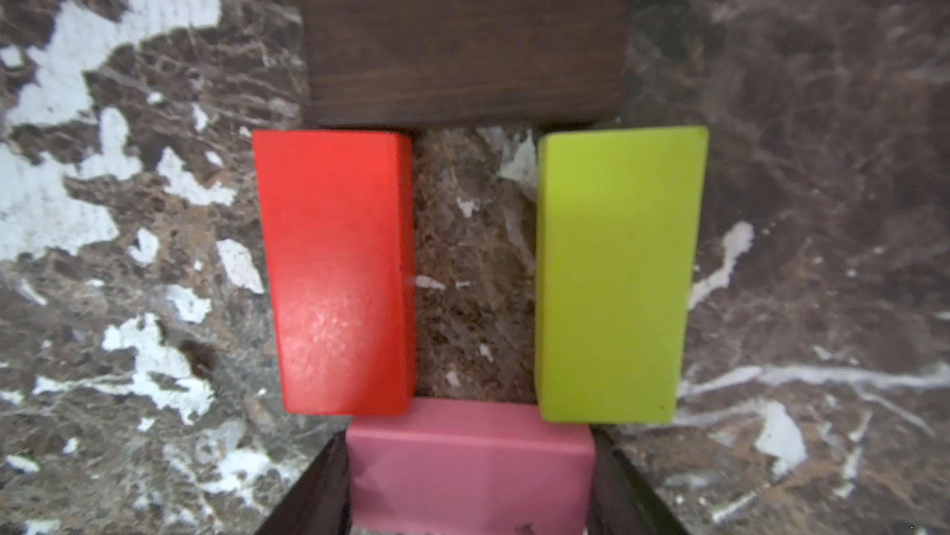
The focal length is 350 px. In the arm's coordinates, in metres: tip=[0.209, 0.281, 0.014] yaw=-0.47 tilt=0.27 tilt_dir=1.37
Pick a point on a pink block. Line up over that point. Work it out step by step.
Pink block: at (468, 457)
Going straight down, the gripper lands at: (469, 451)
Error right in the picture ≈ 0.001 m
Error up in the picture ≈ 0.007 m
Picture right, in the arm's axes = (cos(yaw), sin(yaw)) = (cos(-0.47), sin(-0.47)) = (0.892, -0.453)
Picture up, in the arm's axes = (-sin(yaw), cos(yaw)) = (0.453, 0.892)
Move = error right × picture right + error up × picture up = 0.001 × (0.892, -0.453) + 0.007 × (0.453, 0.892) = (0.004, 0.006) m
Goal = tip + move = (0.209, 0.281) + (0.004, 0.006) = (0.213, 0.287) m
Distance to move = √(0.004² + 0.006²) = 0.007 m
Lined up already (within 0.02 m)? 0.007 < 0.02, so yes
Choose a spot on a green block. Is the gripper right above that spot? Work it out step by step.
Green block: at (615, 271)
Going straight down, the gripper lands at: (469, 451)
Error right in the picture ≈ 0.031 m
Error up in the picture ≈ 0.050 m
Picture right, in the arm's axes = (cos(yaw), sin(yaw)) = (cos(-0.47), sin(-0.47)) = (0.892, -0.453)
Picture up, in the arm's axes = (-sin(yaw), cos(yaw)) = (0.453, 0.892)
Move = error right × picture right + error up × picture up = 0.031 × (0.892, -0.453) + 0.050 × (0.453, 0.892) = (0.050, 0.031) m
Goal = tip + move = (0.209, 0.281) + (0.050, 0.031) = (0.259, 0.312) m
Distance to move = √(0.050² + 0.031²) = 0.059 m
Lined up (within 0.02 m)? 0.059 ≥ 0.02, so no
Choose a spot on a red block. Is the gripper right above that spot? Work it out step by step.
Red block: at (337, 271)
Going straight down, the gripper lands at: (469, 451)
Error right in the picture ≈ -0.028 m
Error up in the picture ≈ 0.049 m
Picture right, in the arm's axes = (cos(yaw), sin(yaw)) = (cos(-0.47), sin(-0.47)) = (0.892, -0.453)
Picture up, in the arm's axes = (-sin(yaw), cos(yaw)) = (0.453, 0.892)
Move = error right × picture right + error up × picture up = -0.028 × (0.892, -0.453) + 0.049 × (0.453, 0.892) = (-0.003, 0.056) m
Goal = tip + move = (0.209, 0.281) + (-0.003, 0.056) = (0.206, 0.337) m
Distance to move = √((-0.003)² + 0.056²) = 0.056 m
Lined up (within 0.02 m)? 0.056 ≥ 0.02, so no
